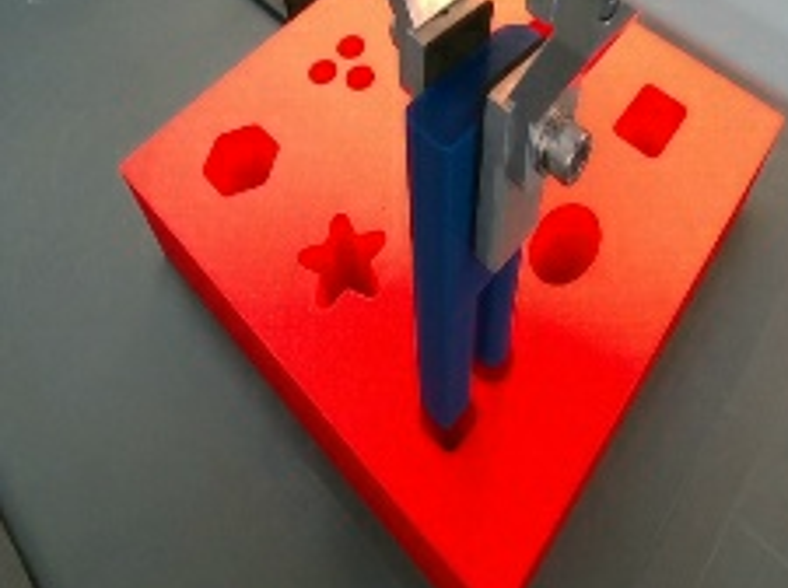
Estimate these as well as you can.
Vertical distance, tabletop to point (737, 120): 1.9 inches
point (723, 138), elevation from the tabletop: 1.9 inches
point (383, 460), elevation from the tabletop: 1.9 inches
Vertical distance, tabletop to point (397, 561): 0.0 inches
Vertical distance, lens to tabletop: 9.2 inches
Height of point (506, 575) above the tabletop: 1.9 inches
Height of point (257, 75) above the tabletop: 2.0 inches
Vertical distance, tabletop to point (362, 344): 1.9 inches
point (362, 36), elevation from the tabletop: 2.0 inches
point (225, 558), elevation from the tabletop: 0.0 inches
